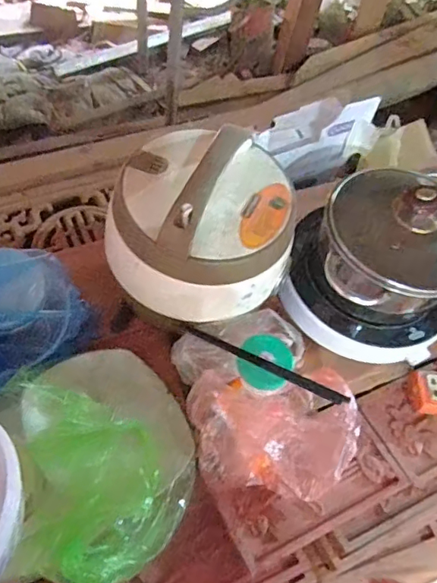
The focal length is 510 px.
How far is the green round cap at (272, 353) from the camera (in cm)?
65.6
